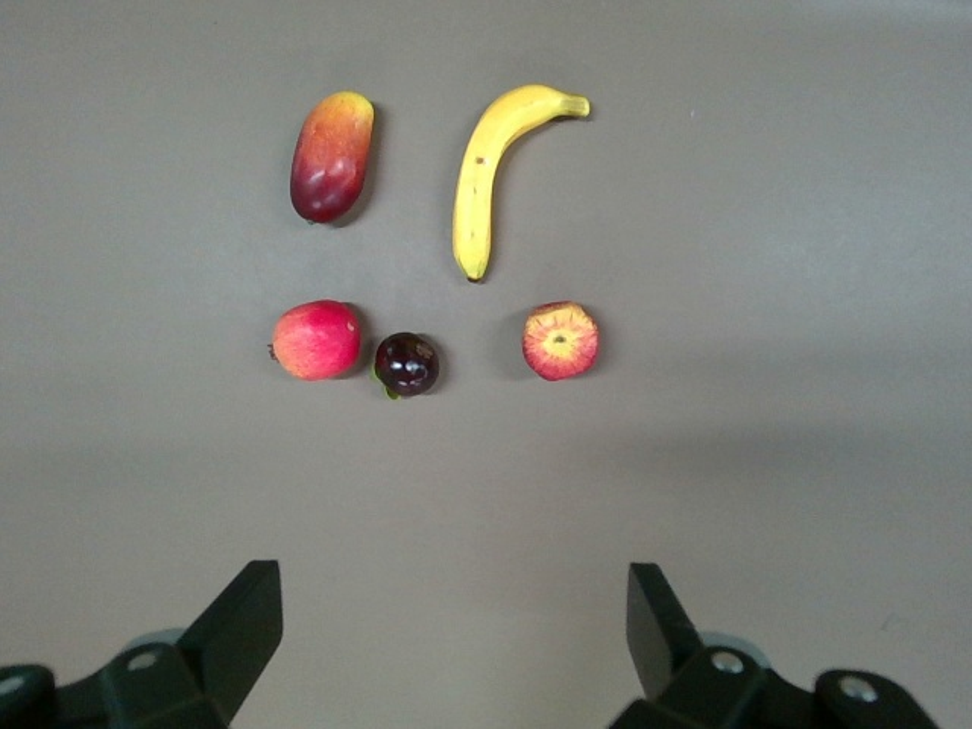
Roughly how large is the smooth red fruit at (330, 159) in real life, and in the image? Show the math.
Physical size ≈ 11.6 cm
Edge pixels: (320, 221), (341, 91)
Size in pixels = √((341 − 320)² + (221 − 91)²) = 132 px
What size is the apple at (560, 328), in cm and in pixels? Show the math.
Physical size ≈ 6.8 cm
Edge pixels: (560, 301), (560, 378)
Size in pixels = 378 − 301 = 77 px
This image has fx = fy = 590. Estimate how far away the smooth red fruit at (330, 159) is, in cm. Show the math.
Depth = focal length × physical size ÷ size in pixels = 590 × 11.6 ÷ 132 = 51.8 cm
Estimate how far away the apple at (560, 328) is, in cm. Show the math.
Depth = focal length × physical size ÷ size in pixels = 590 × 6.8 ÷ 77 = 52.1 cm
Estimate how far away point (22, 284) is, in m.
0.612
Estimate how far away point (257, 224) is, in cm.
58.5
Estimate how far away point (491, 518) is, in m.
0.597
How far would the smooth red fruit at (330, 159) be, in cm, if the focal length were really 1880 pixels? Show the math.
Depth = focal length × physical size ÷ size in pixels = 1880 × 11.6 ÷ 132 = 165.2 cm
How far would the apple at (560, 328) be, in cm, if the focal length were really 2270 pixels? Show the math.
Depth = focal length × physical size ÷ size in pixels = 2270 × 6.8 ÷ 77 = 200.5 cm
